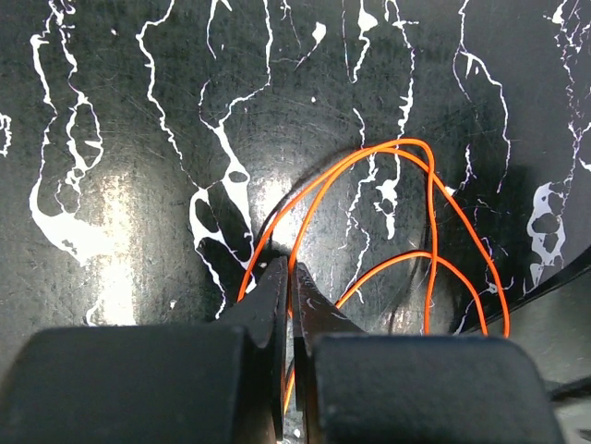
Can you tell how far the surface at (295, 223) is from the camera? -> 152 millimeters
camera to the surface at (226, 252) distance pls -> 146 millimeters
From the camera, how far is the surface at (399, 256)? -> 166 millimeters
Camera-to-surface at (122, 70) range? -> 128 millimeters
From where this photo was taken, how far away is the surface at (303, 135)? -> 147 millimeters
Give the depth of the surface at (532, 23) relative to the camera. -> 165 millimeters
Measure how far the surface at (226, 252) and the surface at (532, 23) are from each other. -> 173 millimeters
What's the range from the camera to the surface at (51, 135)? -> 125 millimeters
